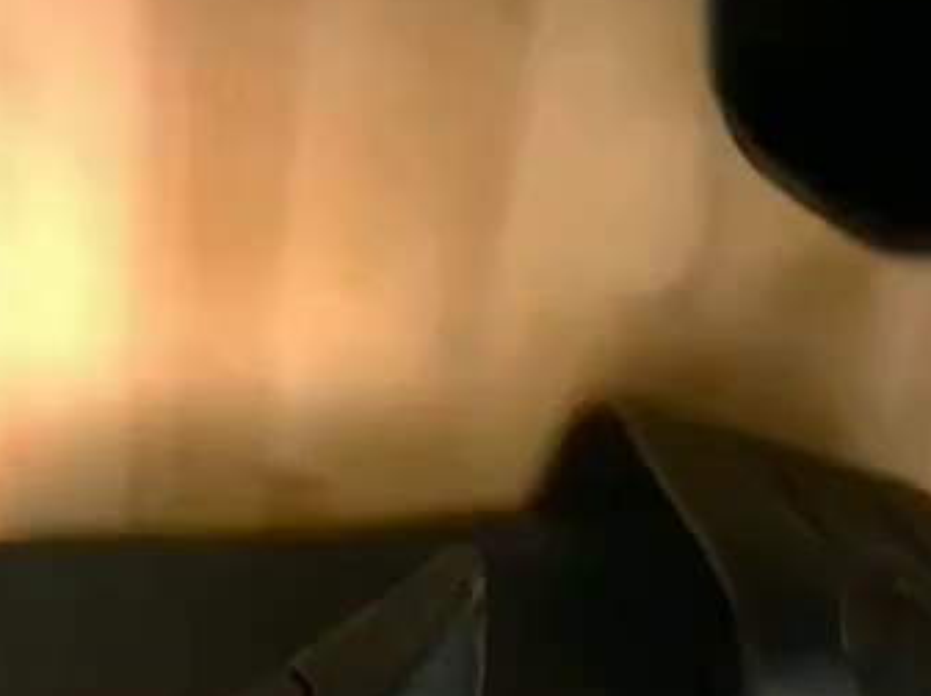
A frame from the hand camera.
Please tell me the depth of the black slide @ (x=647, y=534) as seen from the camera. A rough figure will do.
roughly 19 centimeters
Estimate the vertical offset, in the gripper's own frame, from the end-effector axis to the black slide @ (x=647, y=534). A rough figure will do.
3 centimeters down
